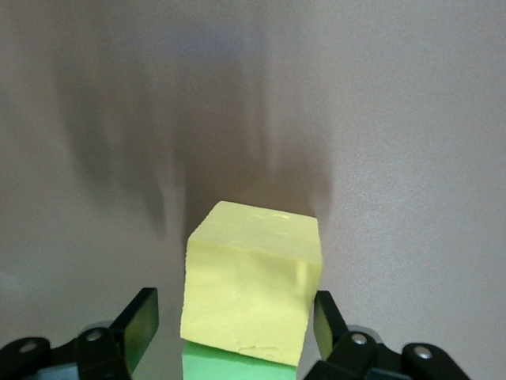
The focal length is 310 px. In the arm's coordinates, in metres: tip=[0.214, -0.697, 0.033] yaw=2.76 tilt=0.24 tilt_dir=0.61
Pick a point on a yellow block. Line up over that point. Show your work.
Yellow block: pixel (253, 289)
Where the gripper would land: (236, 309)
Offset right in the image ~ 0.012 m
Offset up in the image ~ 0.025 m
Image right, in the arm's axes = (cos(yaw), sin(yaw)) = (cos(2.76), sin(2.76)) = (-0.928, 0.372)
Image up, in the arm's axes = (-sin(yaw), cos(yaw)) = (-0.372, -0.928)
Move = offset right * image right + offset up * image up = 0.012 * (-0.928, 0.372) + 0.025 * (-0.372, -0.928) = (-0.020, -0.019) m
New position = tip + move = (0.214, -0.697) + (-0.020, -0.019) = (0.194, -0.716) m
Length of the move = sqrt((-0.020)**2 + (-0.019)**2) = 0.028 m
Lined up already (within 0.02 m)? 0.028 >= 0.02, so no
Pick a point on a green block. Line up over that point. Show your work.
Green block: pixel (233, 365)
Where the gripper would land: (236, 309)
Offset right in the image ~ 0.002 m
Offset up in the image ~ -0.014 m
Image right, in the arm's axes = (cos(yaw), sin(yaw)) = (cos(2.76), sin(2.76)) = (-0.928, 0.372)
Image up, in the arm's axes = (-sin(yaw), cos(yaw)) = (-0.372, -0.928)
Move = offset right * image right + offset up * image up = 0.002 * (-0.928, 0.372) + (-0.014) * (-0.372, -0.928) = (0.003, 0.014) m
New position = tip + move = (0.214, -0.697) + (0.003, 0.014) = (0.217, -0.683) m
Length of the move = sqrt(0.003**2 + 0.014**2) = 0.014 m
Lined up already (within 0.02 m)? 0.014 < 0.02, so yes
